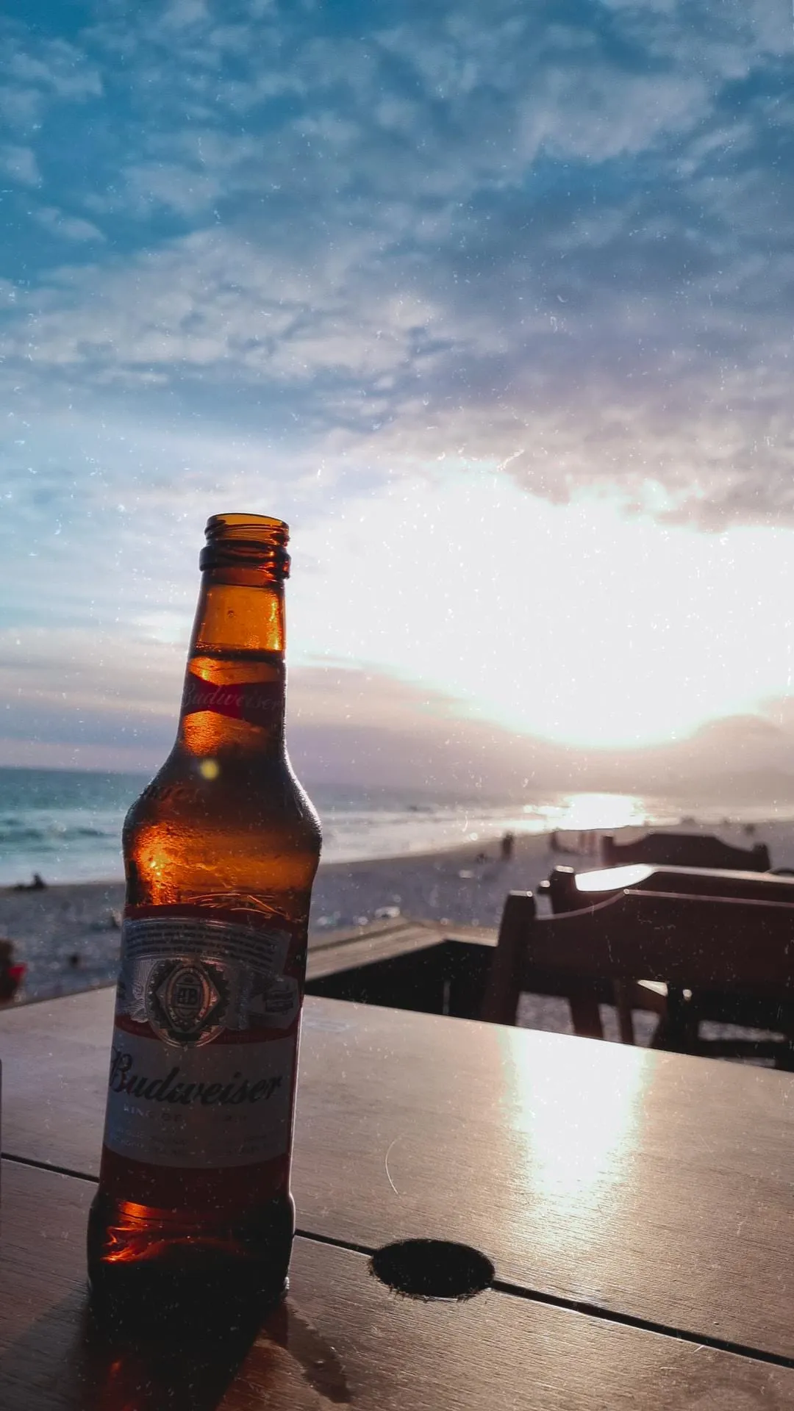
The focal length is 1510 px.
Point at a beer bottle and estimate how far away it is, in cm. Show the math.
Position in the image: (212, 966)
Opposite edges: (184, 1309), (252, 519)
Apparent size = √((252 - 184)² + (1309 - 519)²) = 793 px
Physical size ≈ 22.3 cm
Distance from the camera = focal length × physical size / apparent size = 1510 × 22.3 / 793 = 42.5 cm
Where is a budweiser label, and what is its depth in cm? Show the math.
Position in the image: (204, 1040)
Opposite edges: (195, 1167), (209, 913)
Apparent size = √((209 - 195)² + (1167 - 913)²) = 254 px
Physical size ≈ 6.9 cm
Distance from the camera = focal length × physical size / apparent size = 1510 × 6.9 / 254 = 41.0 cm
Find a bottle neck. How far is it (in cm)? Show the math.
Position in the image: (234, 668)
Opposite edges: (212, 766), (243, 569)
Apparent size = √((243 - 212)² + (766 - 569)²) = 199 px
Physical size ≈ 6.4 cm
Distance from the camera = focal length × physical size / apparent size = 1510 × 6.4 / 199 = 48.6 cm
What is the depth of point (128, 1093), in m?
0.411
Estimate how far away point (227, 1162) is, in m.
0.409
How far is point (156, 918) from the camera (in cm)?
41.5
